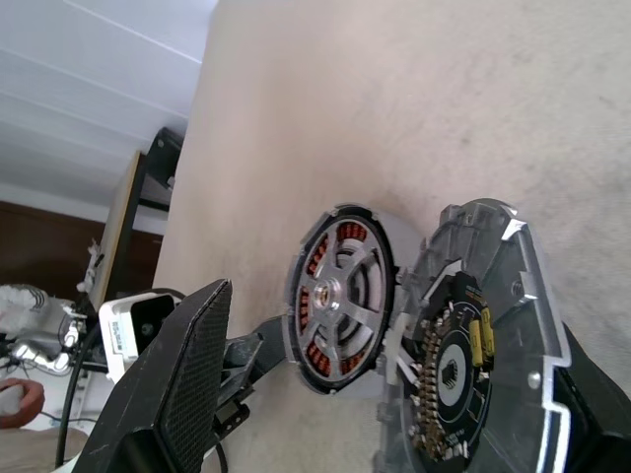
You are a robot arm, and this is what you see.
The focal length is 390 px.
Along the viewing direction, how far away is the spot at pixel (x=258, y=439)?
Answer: Judging by eye, the spot at pixel (x=258, y=439) is 29.3 cm from the camera.
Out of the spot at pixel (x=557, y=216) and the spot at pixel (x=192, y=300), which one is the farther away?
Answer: Comparing how far the spot at pixel (x=557, y=216) and the spot at pixel (x=192, y=300) are from the camera, the farther is the spot at pixel (x=557, y=216).
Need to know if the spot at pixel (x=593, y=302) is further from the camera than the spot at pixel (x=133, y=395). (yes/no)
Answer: Yes.
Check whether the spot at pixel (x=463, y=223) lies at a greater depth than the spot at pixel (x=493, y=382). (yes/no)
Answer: Yes.
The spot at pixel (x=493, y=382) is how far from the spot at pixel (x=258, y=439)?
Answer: The distance separating the spot at pixel (x=258, y=439) and the spot at pixel (x=493, y=382) is roughly 26.5 cm.
